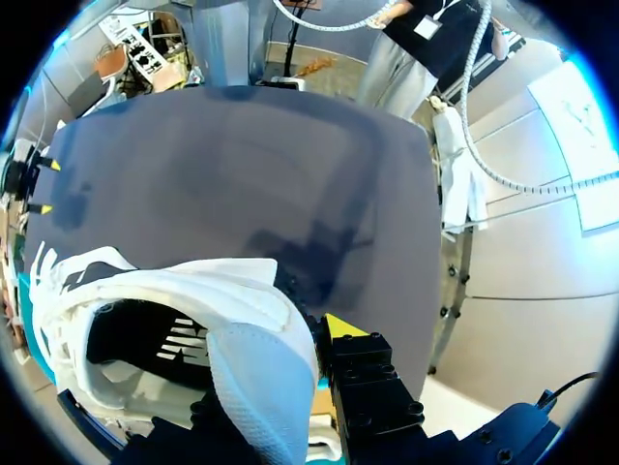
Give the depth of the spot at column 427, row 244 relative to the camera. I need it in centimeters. 47.2 cm.
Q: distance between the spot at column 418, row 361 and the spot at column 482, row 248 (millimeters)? 1434 mm.
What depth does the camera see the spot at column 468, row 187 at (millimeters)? 1249 mm.
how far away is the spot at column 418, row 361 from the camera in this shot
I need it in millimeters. 421 mm.
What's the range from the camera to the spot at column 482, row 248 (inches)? 49.0 in.
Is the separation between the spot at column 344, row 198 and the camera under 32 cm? No.
